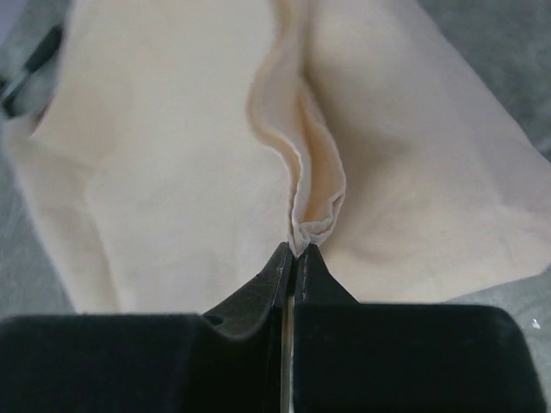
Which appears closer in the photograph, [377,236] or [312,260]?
[312,260]

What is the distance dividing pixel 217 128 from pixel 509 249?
22.1 centimetres

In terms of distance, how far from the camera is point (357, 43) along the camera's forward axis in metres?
0.190

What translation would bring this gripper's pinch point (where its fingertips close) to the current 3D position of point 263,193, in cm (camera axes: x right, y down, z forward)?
(-1.9, -2.8, 13.1)

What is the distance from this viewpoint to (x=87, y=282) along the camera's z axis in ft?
1.272

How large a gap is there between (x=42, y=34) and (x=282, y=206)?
1.286ft

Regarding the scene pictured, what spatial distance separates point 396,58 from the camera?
7.30 inches

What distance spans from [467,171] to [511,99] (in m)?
0.077

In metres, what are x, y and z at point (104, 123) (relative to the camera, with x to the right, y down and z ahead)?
(-0.151, -0.074, 0.350)

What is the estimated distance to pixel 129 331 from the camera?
0.034m

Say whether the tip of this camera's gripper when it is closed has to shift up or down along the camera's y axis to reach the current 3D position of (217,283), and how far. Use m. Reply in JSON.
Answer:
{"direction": "down", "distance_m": 0.043}

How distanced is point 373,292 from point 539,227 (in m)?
0.091

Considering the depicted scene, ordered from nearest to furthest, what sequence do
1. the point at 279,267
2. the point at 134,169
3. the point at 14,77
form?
the point at 279,267
the point at 134,169
the point at 14,77

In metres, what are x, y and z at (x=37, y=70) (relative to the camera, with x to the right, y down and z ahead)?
(-0.287, -0.166, 0.482)

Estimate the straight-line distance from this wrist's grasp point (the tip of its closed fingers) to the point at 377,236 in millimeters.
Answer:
68

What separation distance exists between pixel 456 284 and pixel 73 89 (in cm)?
32.2

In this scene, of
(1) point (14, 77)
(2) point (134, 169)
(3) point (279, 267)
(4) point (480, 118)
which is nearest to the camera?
(3) point (279, 267)

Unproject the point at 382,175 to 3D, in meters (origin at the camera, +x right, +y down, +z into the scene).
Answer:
(0.057, -0.016, 0.194)

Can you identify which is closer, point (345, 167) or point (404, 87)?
point (404, 87)

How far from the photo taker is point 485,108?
7.33 inches

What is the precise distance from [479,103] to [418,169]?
1.91 inches

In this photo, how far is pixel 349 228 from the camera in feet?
0.686

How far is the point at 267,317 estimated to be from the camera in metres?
0.076

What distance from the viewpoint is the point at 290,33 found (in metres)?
0.205

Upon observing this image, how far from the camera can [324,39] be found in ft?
0.648

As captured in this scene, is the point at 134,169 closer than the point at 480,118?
No

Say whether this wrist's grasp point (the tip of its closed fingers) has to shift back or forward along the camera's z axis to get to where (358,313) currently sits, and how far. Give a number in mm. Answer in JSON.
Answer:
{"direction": "back", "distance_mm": 116}
